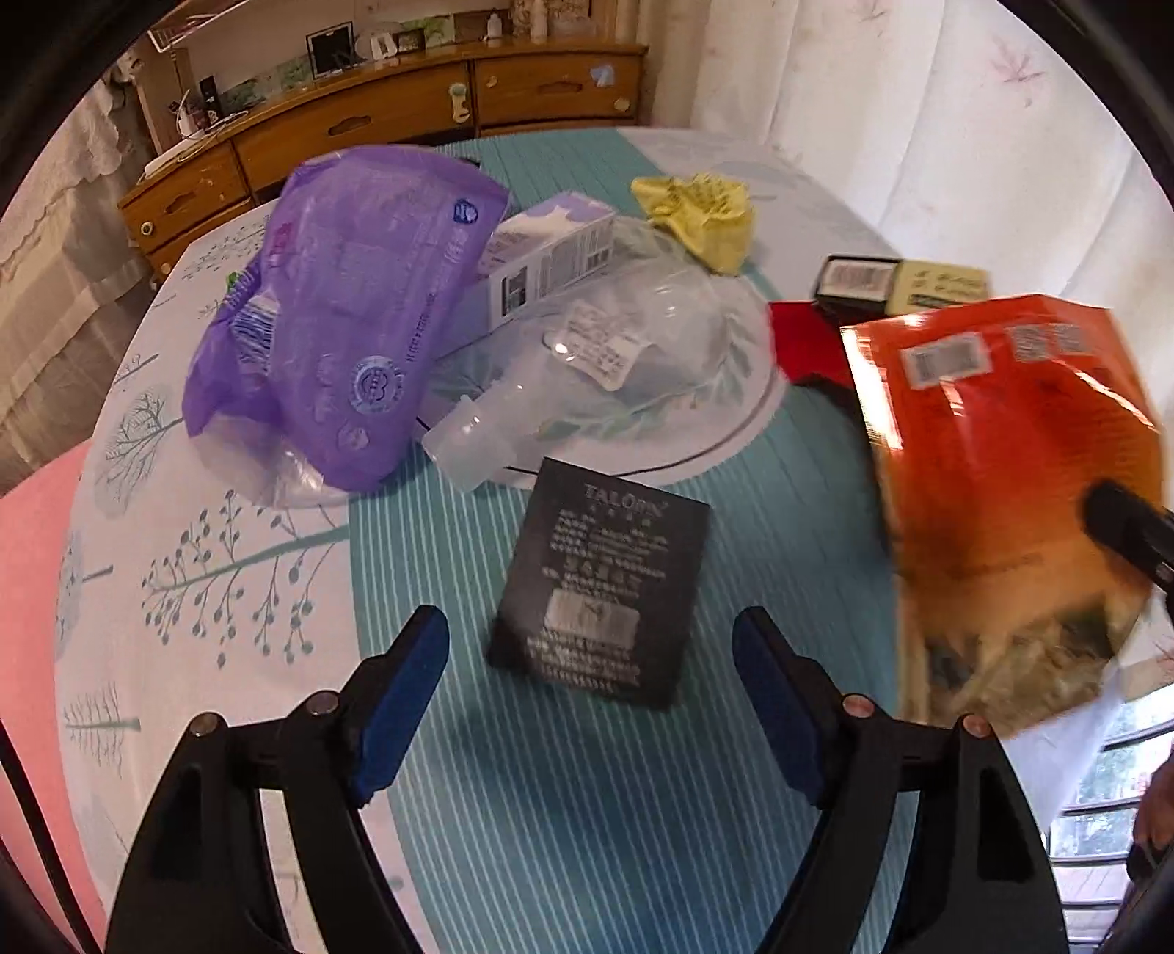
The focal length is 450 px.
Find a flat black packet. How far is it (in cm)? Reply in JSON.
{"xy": [602, 580], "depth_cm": 13.7}
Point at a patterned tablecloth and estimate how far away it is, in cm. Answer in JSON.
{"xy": [221, 514], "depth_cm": 15.2}
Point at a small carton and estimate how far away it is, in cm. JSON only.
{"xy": [544, 257], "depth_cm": 18.4}
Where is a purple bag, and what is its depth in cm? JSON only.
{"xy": [331, 309], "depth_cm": 12.2}
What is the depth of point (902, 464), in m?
0.118
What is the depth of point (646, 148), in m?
0.328
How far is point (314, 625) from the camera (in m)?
0.135
